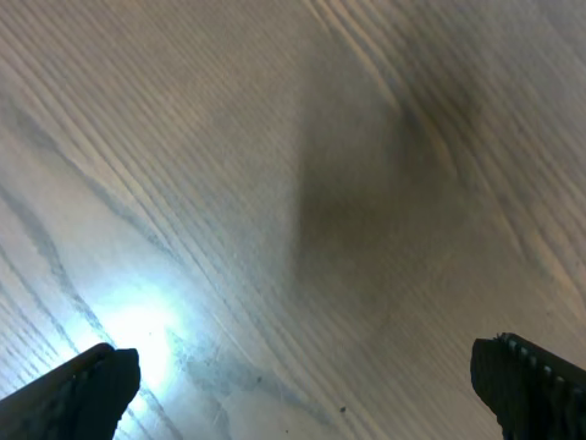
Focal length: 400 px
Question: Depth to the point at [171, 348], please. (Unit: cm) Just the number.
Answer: 25.8

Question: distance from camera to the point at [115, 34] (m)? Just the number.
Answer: 0.265

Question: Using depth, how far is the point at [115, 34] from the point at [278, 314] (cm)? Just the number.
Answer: 21.5

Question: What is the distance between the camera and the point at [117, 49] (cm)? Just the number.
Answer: 26.4

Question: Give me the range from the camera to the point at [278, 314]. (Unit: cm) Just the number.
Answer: 26.5

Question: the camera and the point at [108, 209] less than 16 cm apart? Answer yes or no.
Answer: No

